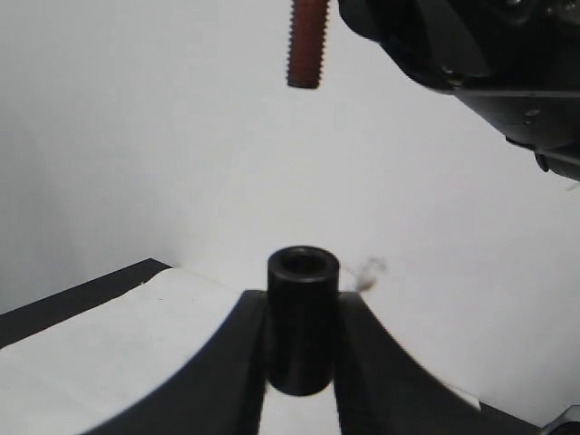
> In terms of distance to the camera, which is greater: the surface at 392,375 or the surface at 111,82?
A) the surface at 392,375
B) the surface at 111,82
B)
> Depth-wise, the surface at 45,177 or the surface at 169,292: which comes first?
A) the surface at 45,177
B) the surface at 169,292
B)
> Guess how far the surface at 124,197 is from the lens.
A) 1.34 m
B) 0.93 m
B)
